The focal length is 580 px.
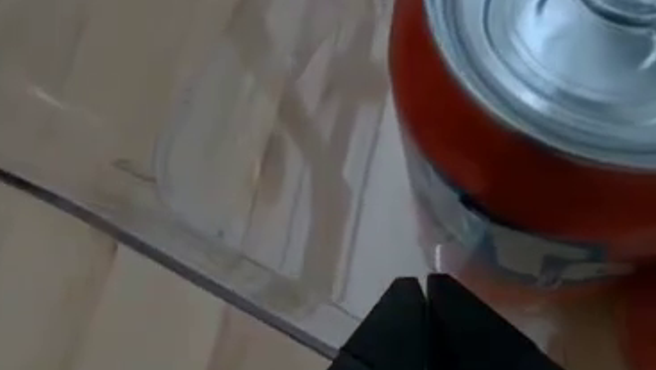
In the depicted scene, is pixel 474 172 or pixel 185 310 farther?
pixel 185 310

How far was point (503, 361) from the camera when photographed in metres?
0.07

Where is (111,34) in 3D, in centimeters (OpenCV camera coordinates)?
(-9.3, -6.4, 25.5)

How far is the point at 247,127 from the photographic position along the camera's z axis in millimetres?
227

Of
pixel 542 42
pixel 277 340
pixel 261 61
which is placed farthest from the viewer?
pixel 261 61

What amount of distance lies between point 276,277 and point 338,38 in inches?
3.82

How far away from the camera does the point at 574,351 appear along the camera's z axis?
0.18 m

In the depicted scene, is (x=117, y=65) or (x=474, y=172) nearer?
(x=474, y=172)

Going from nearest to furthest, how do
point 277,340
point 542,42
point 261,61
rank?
point 542,42
point 277,340
point 261,61

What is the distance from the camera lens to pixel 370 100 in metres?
0.22

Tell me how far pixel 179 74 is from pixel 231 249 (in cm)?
7.9

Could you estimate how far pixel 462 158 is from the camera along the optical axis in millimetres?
89

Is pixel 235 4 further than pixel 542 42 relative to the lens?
Yes

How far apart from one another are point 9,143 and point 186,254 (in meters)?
0.10

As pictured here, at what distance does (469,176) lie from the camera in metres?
0.09

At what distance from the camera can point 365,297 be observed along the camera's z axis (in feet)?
0.65

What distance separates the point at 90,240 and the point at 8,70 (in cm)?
9.3

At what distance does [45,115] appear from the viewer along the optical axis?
0.25 meters

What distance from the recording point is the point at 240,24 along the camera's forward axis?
0.799 ft

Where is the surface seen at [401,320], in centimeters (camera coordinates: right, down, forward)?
(1.1, 2.0, 8.2)

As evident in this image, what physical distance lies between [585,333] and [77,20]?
24.0 centimetres

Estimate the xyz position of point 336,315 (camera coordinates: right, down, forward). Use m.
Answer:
(0.003, 0.045, 0.198)
